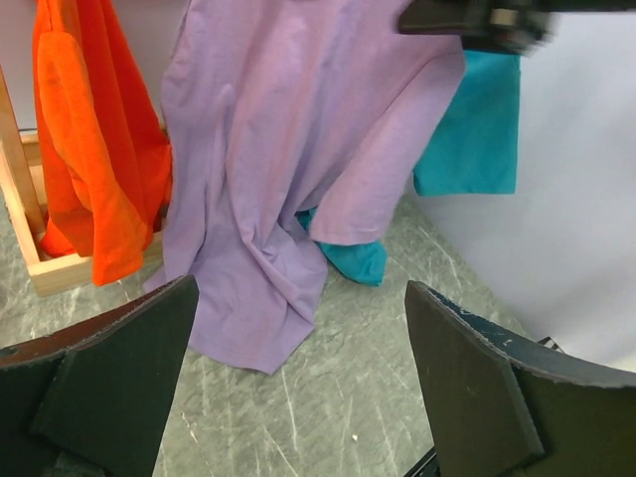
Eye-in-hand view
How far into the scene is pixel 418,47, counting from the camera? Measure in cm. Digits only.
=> 37.5
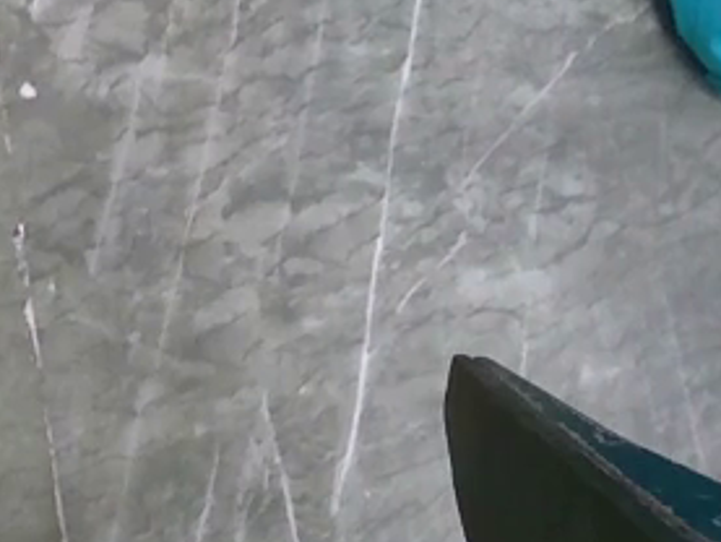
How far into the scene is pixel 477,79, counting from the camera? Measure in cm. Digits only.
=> 41.8
